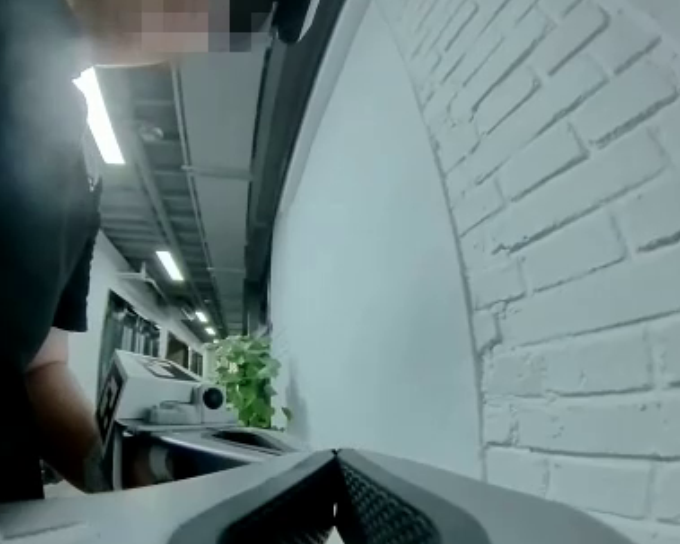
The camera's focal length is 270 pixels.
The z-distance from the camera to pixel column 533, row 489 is 8.5 in.
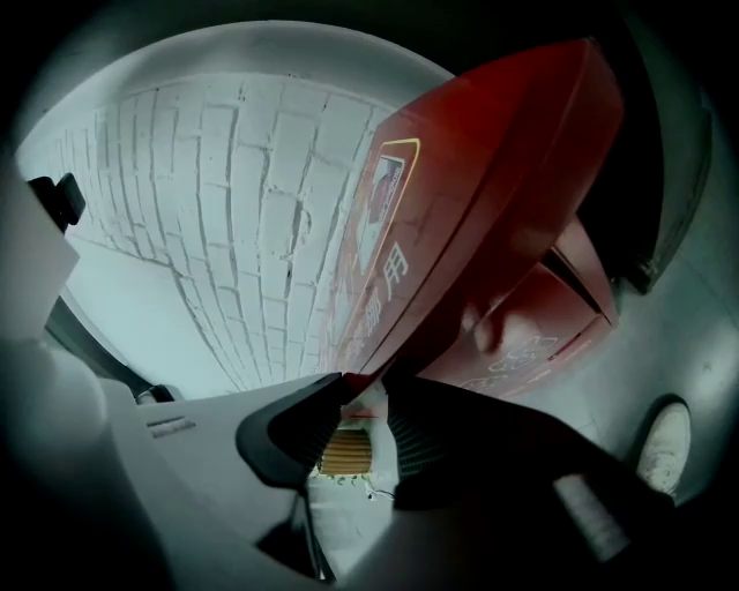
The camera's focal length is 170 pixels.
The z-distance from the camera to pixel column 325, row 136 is 7.2 in.
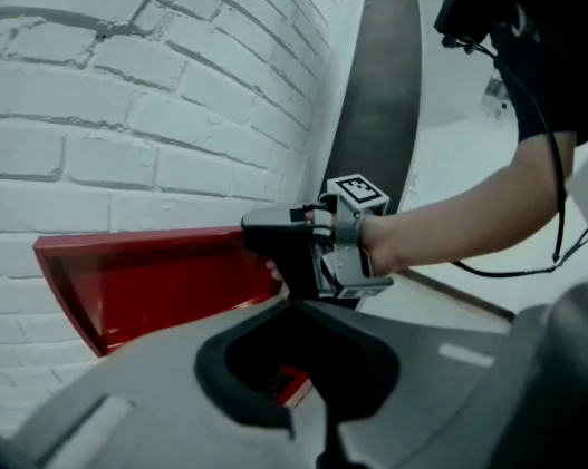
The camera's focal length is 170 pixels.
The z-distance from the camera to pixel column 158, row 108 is 5.3 in.
